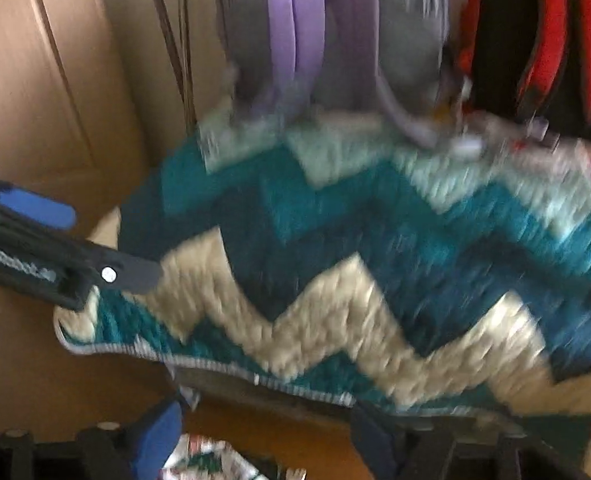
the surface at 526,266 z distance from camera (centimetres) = 37.1
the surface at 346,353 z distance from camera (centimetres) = 39.4
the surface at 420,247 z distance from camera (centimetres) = 40.0
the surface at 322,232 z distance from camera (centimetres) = 42.4
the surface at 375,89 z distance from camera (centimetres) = 47.8
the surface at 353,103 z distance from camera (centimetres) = 56.5
